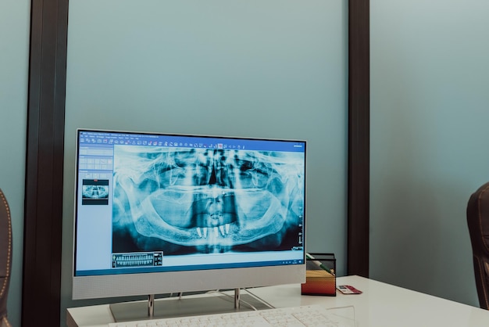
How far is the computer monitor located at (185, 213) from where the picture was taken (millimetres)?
1557 millimetres
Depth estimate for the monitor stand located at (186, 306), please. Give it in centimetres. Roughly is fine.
161 centimetres
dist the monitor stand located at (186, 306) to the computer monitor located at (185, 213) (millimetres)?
225 millimetres
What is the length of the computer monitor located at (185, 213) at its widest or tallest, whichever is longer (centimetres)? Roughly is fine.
52 centimetres
